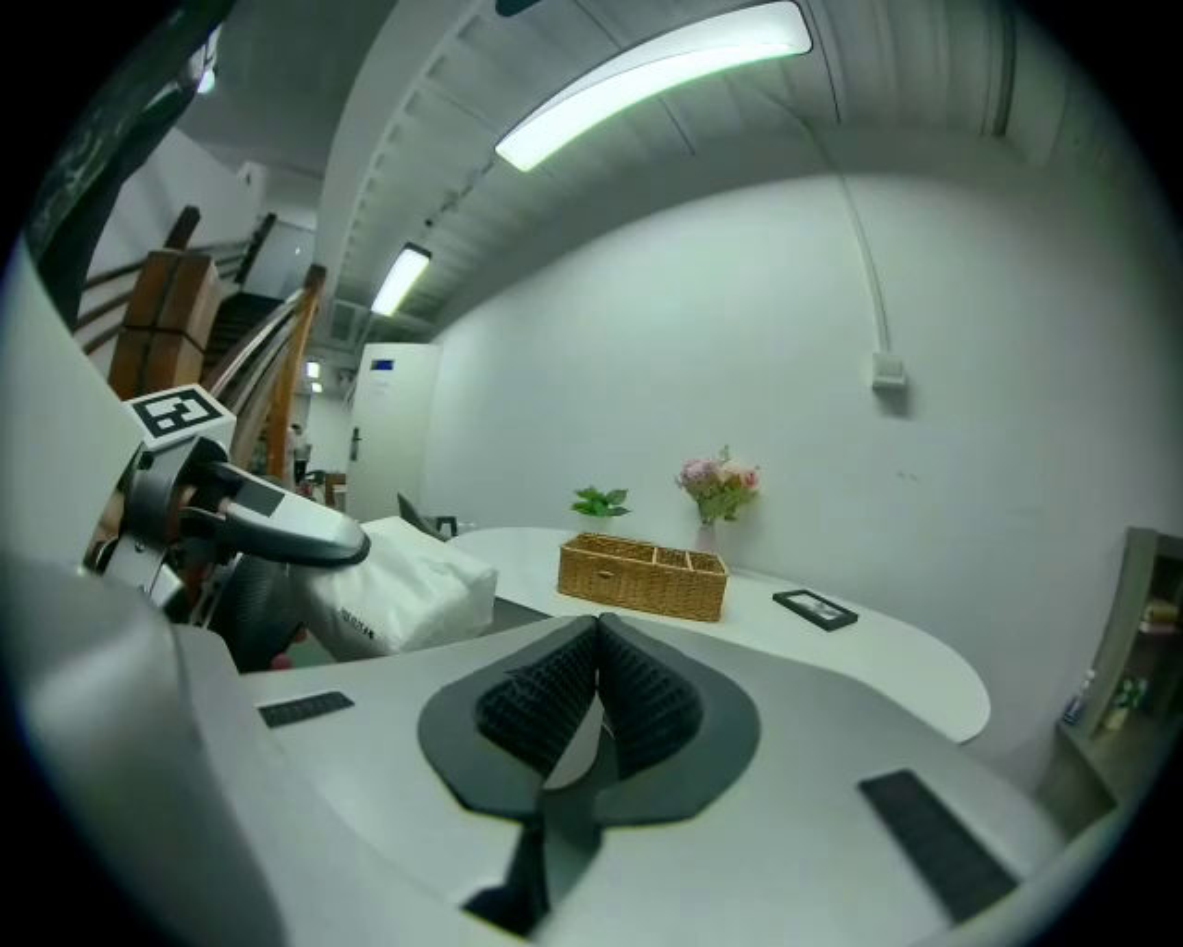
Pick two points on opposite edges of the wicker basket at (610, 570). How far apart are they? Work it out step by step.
Physical span ≈ 32.1 cm
Opposite edges: (560, 561), (724, 590)
Apparent span = √((724 − 560)² + (590 − 561)²) = 167 px
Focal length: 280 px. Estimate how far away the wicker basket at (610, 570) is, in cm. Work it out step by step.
Depth = focal length × physical span / apparent span = 280 × 32.1 / 167 = 53.8 cm
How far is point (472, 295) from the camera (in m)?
2.335
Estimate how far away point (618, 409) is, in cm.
114.0
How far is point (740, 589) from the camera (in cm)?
63.3
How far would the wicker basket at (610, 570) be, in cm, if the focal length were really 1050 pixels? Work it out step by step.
Depth = focal length × physical span / apparent span = 1050 × 32.1 / 167 = 201.8 cm
